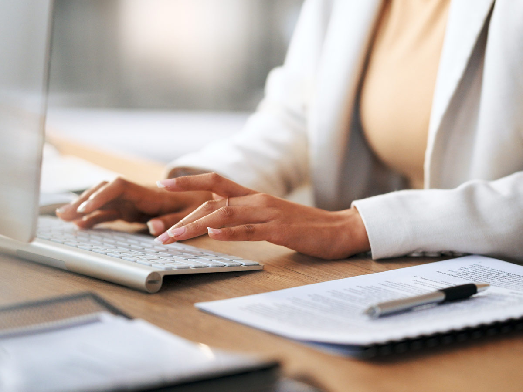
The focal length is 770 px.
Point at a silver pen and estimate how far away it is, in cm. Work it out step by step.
Position in the image: (426, 299)
Opposite edges: (364, 312), (489, 285)
Span in pixels = √((489 − 364)² + (312 − 285)²) = 128 px
True span ≈ 9.4 cm
Depth = focal length × true span / span in pixels = 770 × 9.4 / 128 = 56.5 cm
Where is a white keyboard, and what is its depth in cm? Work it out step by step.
Position in the image: (140, 250)
Opposite edges: (38, 230), (262, 267)
Span in pixels = √((262 − 38)² + (267 − 230)²) = 227 px
True span ≈ 20.6 cm
Depth = focal length × true span / span in pixels = 770 × 20.6 / 227 = 69.9 cm
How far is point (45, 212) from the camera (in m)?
0.88
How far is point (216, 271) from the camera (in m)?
0.66
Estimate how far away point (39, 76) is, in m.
0.58
